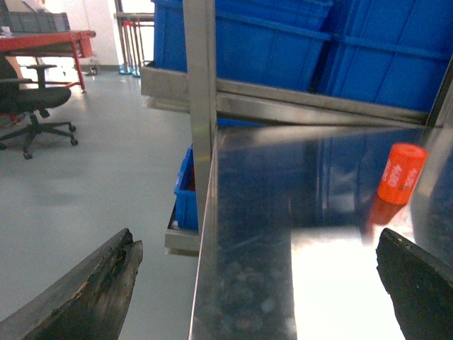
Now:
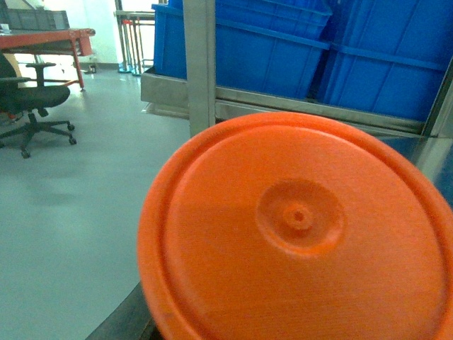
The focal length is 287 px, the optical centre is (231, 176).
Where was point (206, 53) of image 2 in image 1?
[206, 44]
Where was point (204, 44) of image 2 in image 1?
[204, 35]
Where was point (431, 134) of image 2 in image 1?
[436, 125]
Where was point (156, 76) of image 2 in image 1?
[156, 69]
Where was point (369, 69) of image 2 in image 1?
[372, 59]
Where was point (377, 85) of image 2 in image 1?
[380, 75]
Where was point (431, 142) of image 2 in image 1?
[435, 133]
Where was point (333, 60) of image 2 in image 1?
[335, 51]
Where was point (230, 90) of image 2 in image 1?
[231, 82]
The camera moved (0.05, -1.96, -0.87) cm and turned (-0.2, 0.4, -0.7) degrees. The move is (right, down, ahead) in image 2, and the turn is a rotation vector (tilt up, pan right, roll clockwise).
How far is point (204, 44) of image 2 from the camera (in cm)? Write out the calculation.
In image 1: (204, 35)
Lens distortion: small
Corrected for the turn = (204, 35) rotated by (0.2, -0.4, 0.7) degrees = (204, 33)
Shift in y = 33 - 44 = -11 px
Pixels from centre = 33 - 176 = -143 px
Depth = (focal length * move down - pixels from centre * move ahead) / shift = (287 * (-1.96) - (-143) * (-0.87)) / (-11) = (-562.52 - 124.41) / (-11) = -686.93 / (-11) = 62.4 cm
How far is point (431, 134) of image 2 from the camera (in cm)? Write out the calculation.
In image 1: (436, 125)
Lens distortion: small
Corrected for the turn = (436, 125) rotated by (0.2, -0.4, 0.7) degrees = (434, 127)
Shift in y = 127 - 134 = -7 px, too small to triangulate
Estimated depth ≈ 74.3 cm
